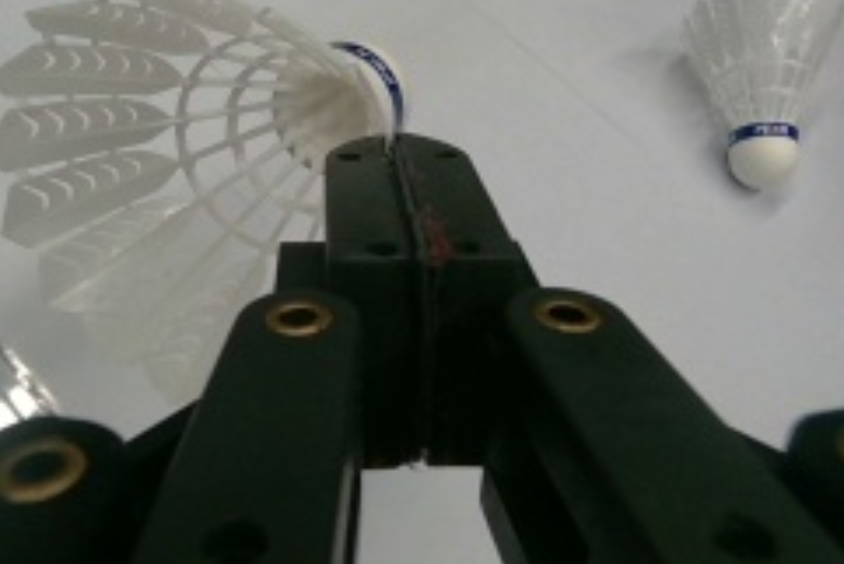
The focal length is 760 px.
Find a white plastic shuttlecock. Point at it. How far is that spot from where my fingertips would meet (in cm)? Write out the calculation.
Where the fingertips would meet: pixel (385, 216), depth ≈ 10.8 cm
White plastic shuttlecock: pixel (761, 29), depth ≈ 30.2 cm
Forward = object depth - fingertip depth = 30.2 - 10.8 = 19.4 cm
Right of the fingertips ≈ 15.9 cm
Down from the fingertips ≈ -8.4 cm
Distance = √(forward² + right² + down²) = √(19.4² + 15.9² + (-8.4)²) = 26.5 cm
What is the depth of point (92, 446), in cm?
6.4
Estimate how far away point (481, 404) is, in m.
0.089
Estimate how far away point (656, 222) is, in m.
0.298
